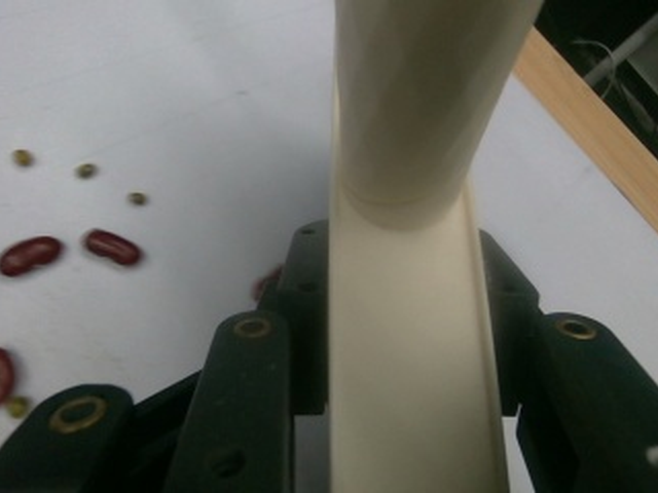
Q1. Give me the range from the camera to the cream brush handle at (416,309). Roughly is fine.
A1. About 3in from the camera.

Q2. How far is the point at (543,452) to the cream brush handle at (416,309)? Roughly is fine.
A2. Roughly 1in in a straight line.

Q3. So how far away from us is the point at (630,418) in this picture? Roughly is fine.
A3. Approximately 2in.

